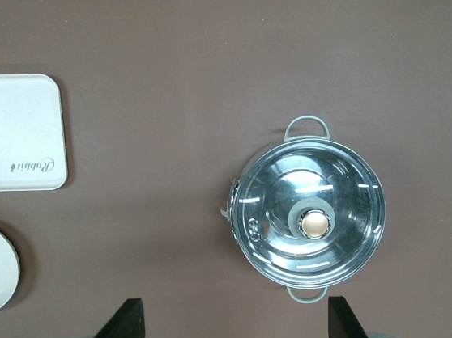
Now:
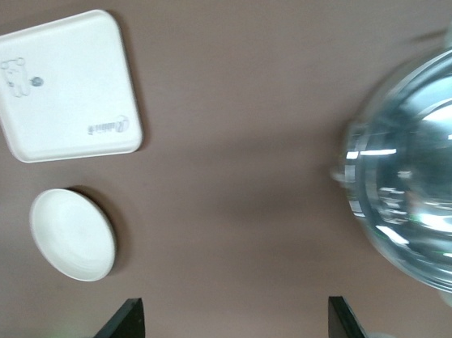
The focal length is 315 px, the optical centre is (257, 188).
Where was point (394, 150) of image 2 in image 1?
[258, 199]
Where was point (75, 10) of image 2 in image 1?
[18, 70]
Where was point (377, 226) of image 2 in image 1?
[245, 243]
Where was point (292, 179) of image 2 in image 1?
[191, 217]
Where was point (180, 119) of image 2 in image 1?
[104, 165]
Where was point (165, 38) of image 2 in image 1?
[99, 104]
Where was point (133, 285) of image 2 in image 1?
[30, 317]
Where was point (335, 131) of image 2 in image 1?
[223, 183]
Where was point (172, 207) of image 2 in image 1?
[86, 238]
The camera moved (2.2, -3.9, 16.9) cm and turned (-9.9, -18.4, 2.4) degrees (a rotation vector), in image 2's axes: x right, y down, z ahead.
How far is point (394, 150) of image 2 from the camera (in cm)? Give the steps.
Same point in image 1: (258, 199)
Lens distortion: small
With the camera's turn undone = (258, 199) rotated by (9.9, 18.4, -2.4) degrees = (363, 141)
Shift in x = 363 − 394 = -31 px
Pixels from centre = 363 − 257 = 106 px
Depth = (focal length × move right − pixels from centre × move ahead) / shift = (315 × 2.2 − 106 × 16.9) / (-31) = (693 − 1791.4) / (-31) = -1098.4 / (-31) = 35.4 cm
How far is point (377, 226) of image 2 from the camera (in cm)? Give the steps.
Same point in image 1: (245, 243)
Lens distortion: small
With the camera's turn undone = (245, 243) rotated by (9.9, 18.4, -2.4) degrees = (350, 187)
Shift in y = 187 − 226 = -39 px
Pixels from centre = 187 − 188 = -1 px
Depth = (focal length × move down − pixels from centre × move ahead) / shift = (315 × (-3.9) − (-1) × 16.9) / (-39) = (-1228.5 − (-16.9)) / (-39) = -1211.6 / (-39) = 31.1 cm
